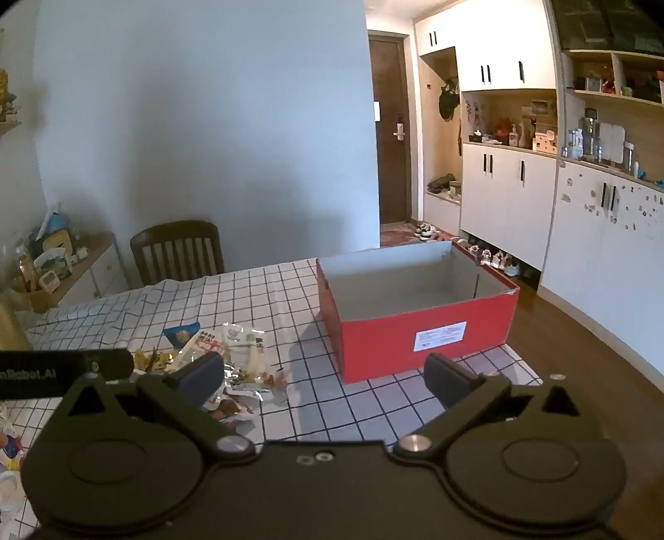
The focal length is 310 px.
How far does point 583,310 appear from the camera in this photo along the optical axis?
1.43 m

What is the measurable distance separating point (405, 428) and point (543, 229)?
1973 millimetres

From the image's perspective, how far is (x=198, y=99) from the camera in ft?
3.40

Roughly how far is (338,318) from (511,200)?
2.12 metres

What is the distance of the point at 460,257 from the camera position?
1.786 ft

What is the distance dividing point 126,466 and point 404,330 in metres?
0.37

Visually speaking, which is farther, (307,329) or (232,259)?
(232,259)

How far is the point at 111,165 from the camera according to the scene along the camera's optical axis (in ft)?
3.38

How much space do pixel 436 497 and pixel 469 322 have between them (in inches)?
15.92

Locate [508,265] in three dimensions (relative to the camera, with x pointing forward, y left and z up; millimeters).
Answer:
(2114, -1431, 150)

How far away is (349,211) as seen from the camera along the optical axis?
144.7 centimetres

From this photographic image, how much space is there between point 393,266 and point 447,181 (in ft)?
8.76

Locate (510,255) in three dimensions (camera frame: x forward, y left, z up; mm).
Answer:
(2098, -1440, 224)

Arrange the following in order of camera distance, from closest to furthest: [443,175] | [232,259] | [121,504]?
1. [121,504]
2. [232,259]
3. [443,175]

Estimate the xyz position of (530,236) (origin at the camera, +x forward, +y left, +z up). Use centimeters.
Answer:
(179.8, -142.3, 33.4)

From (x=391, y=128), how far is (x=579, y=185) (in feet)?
6.59

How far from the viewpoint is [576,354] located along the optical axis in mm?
1276

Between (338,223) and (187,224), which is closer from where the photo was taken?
(187,224)

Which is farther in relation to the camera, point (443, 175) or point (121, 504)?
point (443, 175)

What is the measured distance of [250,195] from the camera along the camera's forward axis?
1.29 m

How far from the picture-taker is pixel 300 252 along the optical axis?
1.47m

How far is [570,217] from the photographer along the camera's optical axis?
1.42 m

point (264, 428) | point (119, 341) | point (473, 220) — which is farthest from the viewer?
point (473, 220)
